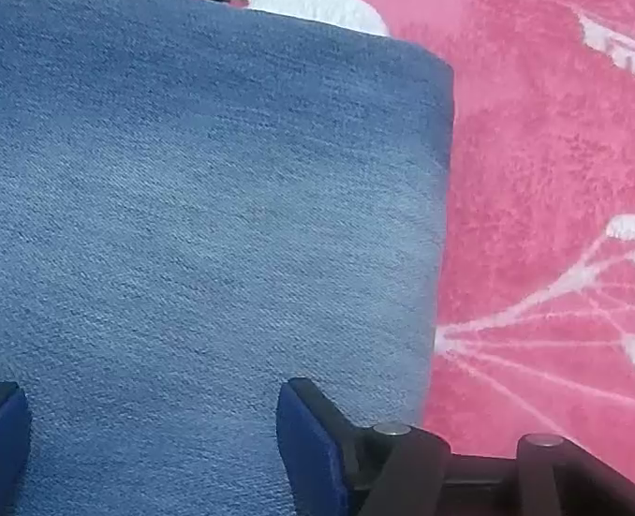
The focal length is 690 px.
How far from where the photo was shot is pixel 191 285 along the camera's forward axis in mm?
172

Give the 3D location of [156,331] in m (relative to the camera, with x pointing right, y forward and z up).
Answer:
(-0.038, 0.164, -0.018)

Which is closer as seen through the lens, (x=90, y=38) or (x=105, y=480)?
(x=105, y=480)

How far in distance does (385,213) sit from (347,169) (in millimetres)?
17

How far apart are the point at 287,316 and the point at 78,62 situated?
4.04 inches

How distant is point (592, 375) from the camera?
20.0cm

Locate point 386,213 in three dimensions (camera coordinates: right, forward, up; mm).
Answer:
(19, 196, 12)

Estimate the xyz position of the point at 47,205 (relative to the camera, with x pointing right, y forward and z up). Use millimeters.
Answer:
(-71, 175, 14)

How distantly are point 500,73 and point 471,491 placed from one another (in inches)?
8.77

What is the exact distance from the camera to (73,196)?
178 millimetres

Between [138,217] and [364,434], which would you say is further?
[138,217]

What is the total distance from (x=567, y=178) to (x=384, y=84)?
0.08 metres

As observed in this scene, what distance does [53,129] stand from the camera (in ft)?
0.62

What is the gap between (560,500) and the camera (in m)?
0.09

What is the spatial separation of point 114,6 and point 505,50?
0.17 meters

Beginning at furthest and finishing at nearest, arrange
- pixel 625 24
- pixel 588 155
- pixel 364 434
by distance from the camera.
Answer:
pixel 625 24 → pixel 588 155 → pixel 364 434

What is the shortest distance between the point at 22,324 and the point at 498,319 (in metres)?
0.14

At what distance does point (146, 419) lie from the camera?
6.02 inches

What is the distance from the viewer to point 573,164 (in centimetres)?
25.1

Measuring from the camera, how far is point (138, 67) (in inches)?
7.99

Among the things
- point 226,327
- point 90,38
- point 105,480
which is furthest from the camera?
point 90,38

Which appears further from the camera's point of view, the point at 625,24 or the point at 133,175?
the point at 625,24

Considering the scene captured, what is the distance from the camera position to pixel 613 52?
300 mm
